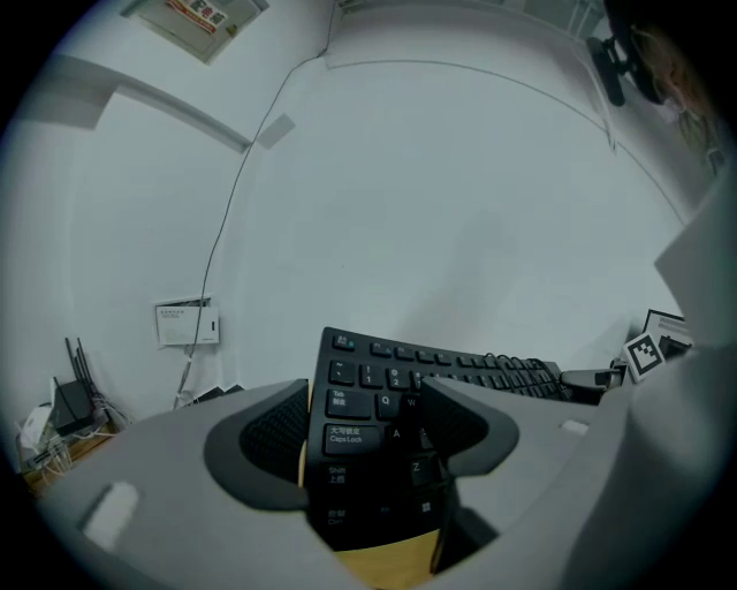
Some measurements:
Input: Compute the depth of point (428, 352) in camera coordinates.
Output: 11.9 cm
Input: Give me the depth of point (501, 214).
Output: 40.8 cm
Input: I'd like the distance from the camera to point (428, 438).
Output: 7.4 cm
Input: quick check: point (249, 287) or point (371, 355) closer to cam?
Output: point (371, 355)
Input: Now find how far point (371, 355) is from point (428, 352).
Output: 4.3 cm
